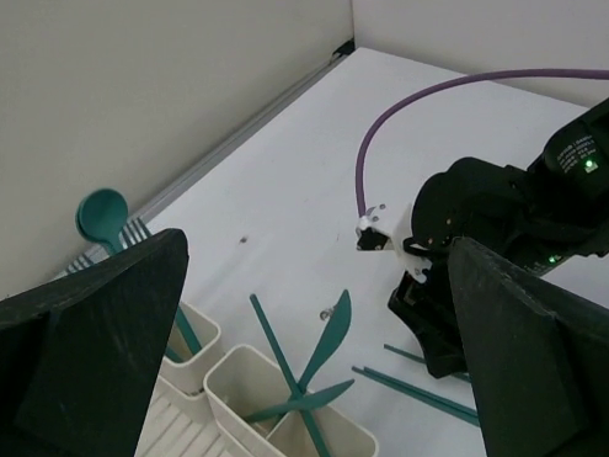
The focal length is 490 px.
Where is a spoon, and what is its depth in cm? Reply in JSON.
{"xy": [101, 217], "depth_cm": 40.6}
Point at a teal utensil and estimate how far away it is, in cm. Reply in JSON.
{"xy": [316, 400], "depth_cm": 29.2}
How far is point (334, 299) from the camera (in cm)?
58.6
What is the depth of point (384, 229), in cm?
41.8
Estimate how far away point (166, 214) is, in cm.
71.1
